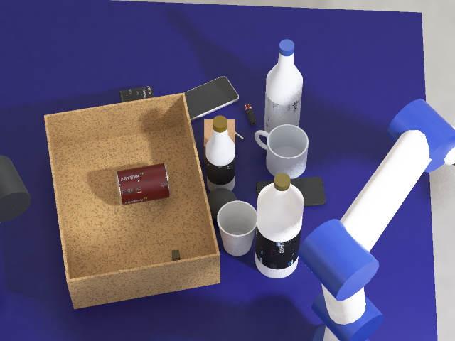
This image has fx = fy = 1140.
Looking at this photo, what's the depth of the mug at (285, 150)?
From where the picture was taken, the mug at (285, 150) is about 8.2 feet away.
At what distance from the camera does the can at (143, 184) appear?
From the viewpoint of this photo, the can at (143, 184) is 7.8 feet away.
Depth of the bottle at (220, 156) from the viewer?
The distance from the camera to the bottle at (220, 156) is 7.6 feet.
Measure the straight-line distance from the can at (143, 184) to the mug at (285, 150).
The can at (143, 184) and the mug at (285, 150) sit about 1.1 feet from each other.
